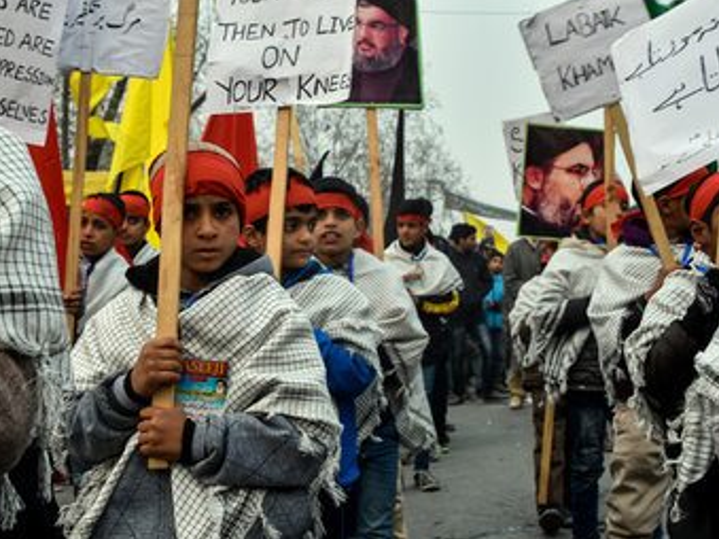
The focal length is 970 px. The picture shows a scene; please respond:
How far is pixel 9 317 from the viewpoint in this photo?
3.90 feet

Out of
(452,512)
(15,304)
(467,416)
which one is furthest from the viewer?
(467,416)

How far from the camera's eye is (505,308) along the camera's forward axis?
12.0m

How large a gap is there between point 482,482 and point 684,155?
6.06 meters

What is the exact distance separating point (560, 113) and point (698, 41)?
276 cm

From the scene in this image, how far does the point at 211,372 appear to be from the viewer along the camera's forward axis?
2700 mm

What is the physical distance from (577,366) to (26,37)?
3480 millimetres

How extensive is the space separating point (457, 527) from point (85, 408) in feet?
15.5

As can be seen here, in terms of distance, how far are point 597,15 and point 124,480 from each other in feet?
12.6

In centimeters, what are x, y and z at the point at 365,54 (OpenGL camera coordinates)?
(4, 133, -601)

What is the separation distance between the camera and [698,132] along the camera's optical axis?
8.65ft

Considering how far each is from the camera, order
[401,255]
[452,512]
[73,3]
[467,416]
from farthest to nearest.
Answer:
[467,416] → [401,255] → [452,512] → [73,3]

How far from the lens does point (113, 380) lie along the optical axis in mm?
2644

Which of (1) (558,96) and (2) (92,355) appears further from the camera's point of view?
(1) (558,96)

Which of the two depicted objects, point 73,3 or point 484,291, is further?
point 484,291

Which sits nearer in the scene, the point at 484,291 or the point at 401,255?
the point at 401,255

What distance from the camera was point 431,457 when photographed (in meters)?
9.33

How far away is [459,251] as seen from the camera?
13169 millimetres

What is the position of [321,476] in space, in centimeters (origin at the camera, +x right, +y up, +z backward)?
(-11, -59, -278)

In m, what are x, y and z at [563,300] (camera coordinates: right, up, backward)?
(1.16, -0.18, -5.76)

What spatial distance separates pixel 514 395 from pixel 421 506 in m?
6.37

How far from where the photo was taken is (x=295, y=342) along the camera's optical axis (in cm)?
277

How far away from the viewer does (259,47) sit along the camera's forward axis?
362 centimetres
